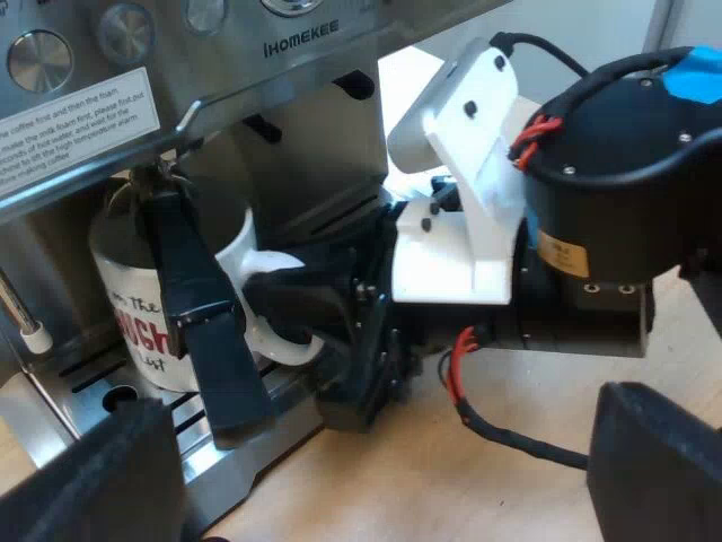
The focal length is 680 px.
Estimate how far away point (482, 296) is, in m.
0.271
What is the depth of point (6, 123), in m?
0.213
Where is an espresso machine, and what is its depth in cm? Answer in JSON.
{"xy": [256, 93], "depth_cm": 27.6}
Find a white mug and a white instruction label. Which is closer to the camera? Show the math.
White mug: pixel (131, 285), depth ≈ 32.9 cm
White instruction label: pixel (49, 138), depth ≈ 22.5 cm
Depths: 22.5 < 32.9
Answer: white instruction label
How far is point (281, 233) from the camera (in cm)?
48.7
